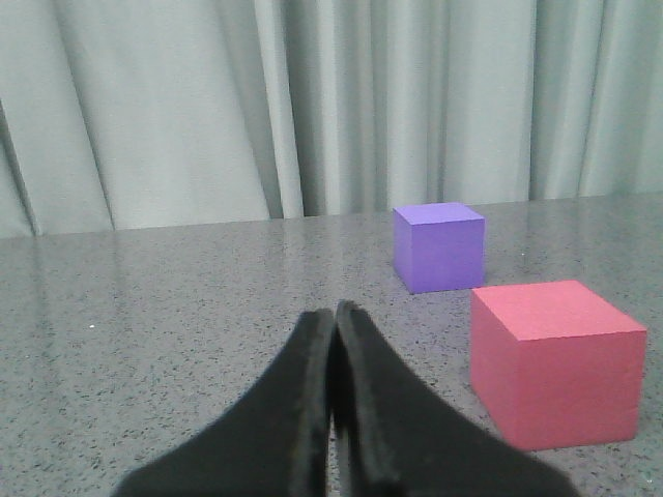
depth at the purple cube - 406 millimeters.
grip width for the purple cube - 78 millimeters.
